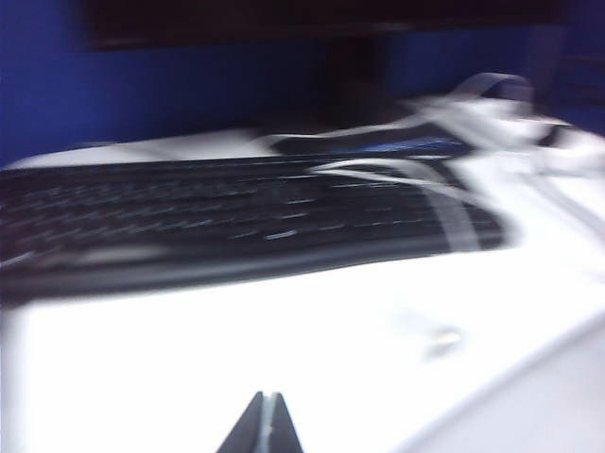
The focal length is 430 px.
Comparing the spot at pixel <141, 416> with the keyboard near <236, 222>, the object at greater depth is the keyboard near <236, 222>.
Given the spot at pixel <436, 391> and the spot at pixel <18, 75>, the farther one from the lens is the spot at pixel <18, 75>.
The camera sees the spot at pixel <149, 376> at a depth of 9.6 inches.
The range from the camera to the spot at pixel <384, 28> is 17.9 inches.
